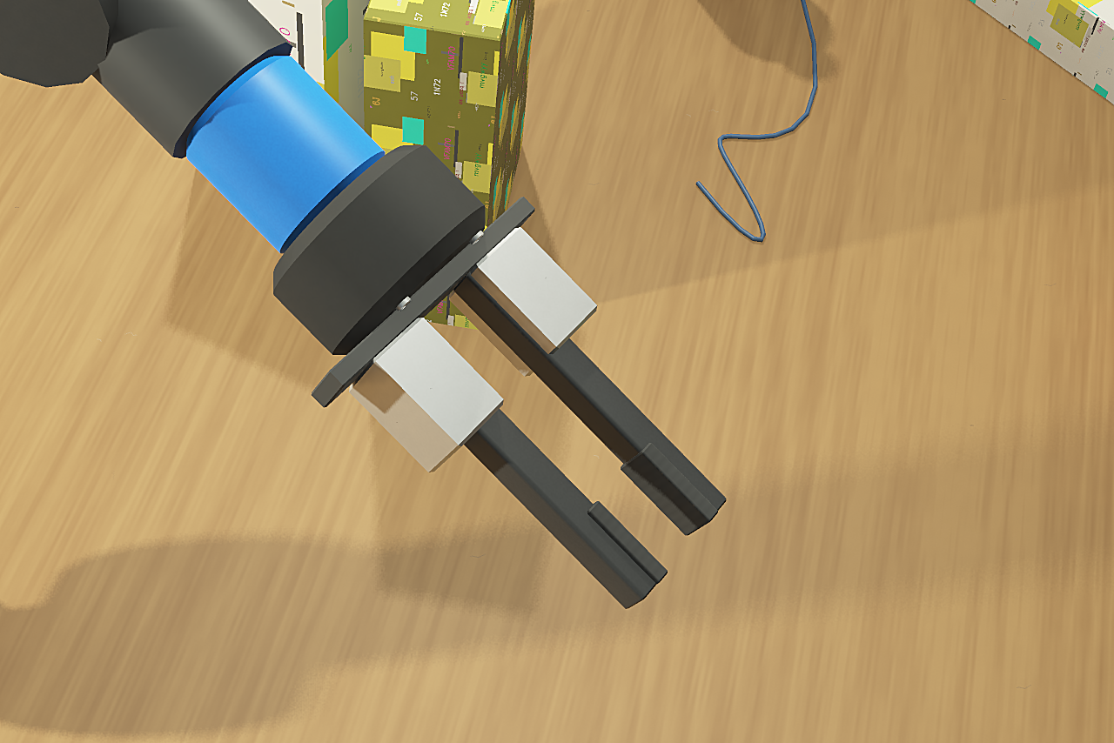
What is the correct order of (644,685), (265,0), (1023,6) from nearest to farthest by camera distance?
(644,685) < (265,0) < (1023,6)

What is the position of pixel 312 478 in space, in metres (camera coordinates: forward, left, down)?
(0.906, 0.127, 0.056)

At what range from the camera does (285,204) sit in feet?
1.63

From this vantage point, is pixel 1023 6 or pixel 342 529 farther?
pixel 1023 6

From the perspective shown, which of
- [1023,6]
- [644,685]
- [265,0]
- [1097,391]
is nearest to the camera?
[644,685]

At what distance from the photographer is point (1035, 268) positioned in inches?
41.13

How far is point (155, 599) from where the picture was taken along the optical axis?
85.4cm

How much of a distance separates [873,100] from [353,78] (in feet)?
1.16

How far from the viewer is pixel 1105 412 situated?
978mm

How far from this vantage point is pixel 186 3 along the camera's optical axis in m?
0.49

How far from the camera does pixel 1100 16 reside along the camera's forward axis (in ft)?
3.68

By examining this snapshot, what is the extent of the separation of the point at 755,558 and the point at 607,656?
0.324 feet

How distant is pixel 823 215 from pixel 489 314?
56.9cm

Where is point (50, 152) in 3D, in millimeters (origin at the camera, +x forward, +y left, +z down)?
(1039, 300, -130)

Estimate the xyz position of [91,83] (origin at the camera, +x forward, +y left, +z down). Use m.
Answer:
(1.079, 0.287, -0.177)

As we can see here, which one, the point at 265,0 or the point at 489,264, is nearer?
the point at 489,264

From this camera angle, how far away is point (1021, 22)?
1.17 meters

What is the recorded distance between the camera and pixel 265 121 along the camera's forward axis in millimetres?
495

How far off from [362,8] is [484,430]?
0.50m

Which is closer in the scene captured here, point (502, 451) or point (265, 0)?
point (502, 451)

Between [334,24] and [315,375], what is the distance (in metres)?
0.19

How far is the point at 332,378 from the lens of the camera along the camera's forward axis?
1.599 ft

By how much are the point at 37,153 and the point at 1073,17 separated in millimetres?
658
